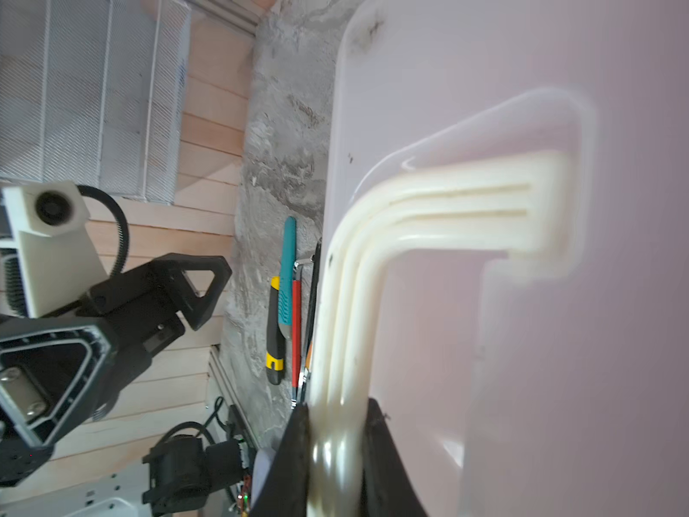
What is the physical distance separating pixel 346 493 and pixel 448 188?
6.3 centimetres

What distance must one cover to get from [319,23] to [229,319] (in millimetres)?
534

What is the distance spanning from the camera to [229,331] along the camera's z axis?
618 mm

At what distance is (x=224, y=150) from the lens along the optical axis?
2.199 ft

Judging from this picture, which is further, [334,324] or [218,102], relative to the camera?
[218,102]

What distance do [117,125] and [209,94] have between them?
0.199 m

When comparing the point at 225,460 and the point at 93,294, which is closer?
the point at 93,294

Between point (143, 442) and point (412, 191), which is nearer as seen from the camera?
point (412, 191)

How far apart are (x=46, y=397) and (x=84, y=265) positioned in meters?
0.094

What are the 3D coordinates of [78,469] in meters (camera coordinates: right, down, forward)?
(-0.603, 0.449, 0.624)

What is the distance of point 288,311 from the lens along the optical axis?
0.391 m

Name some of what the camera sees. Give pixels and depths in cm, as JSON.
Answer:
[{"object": "white handle", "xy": [380, 232], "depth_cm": 7.3}]

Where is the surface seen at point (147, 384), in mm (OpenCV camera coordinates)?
(-474, 283, 670)

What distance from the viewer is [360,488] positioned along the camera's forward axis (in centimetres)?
6.2

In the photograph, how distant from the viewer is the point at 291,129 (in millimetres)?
433

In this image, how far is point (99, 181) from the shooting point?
0.506 metres

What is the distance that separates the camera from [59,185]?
182 millimetres

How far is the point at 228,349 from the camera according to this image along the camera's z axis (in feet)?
2.028
